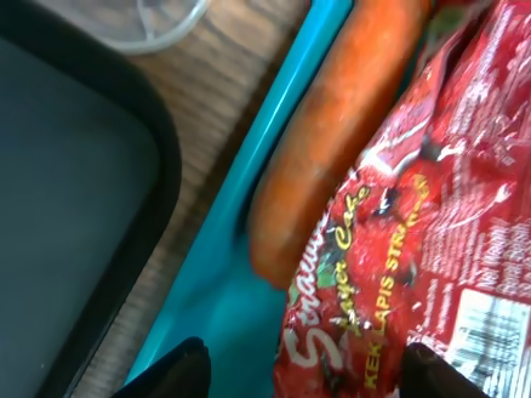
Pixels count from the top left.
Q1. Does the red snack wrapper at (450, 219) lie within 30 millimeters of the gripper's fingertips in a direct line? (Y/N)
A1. N

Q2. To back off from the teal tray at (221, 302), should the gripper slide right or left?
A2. Right

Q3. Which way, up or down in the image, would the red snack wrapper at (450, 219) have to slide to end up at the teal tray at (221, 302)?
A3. Down

